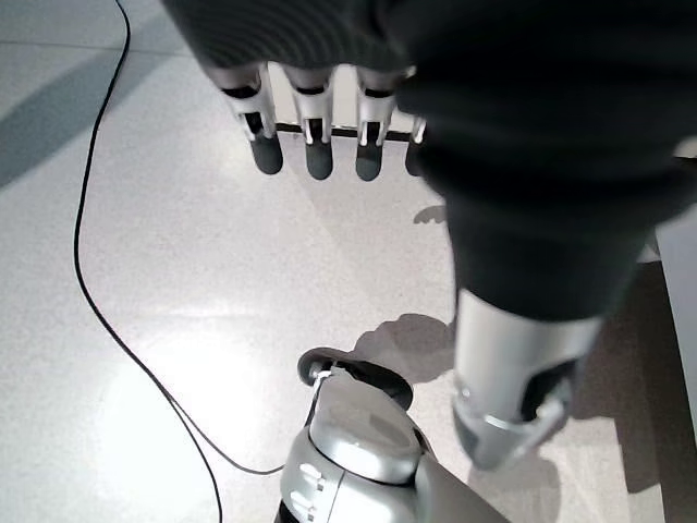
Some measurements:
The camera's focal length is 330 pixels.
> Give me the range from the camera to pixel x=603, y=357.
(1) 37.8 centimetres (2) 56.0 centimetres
2
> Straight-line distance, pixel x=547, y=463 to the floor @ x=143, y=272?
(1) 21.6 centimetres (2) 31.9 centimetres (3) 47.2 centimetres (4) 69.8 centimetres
4
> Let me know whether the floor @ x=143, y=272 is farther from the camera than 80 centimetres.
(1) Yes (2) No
2
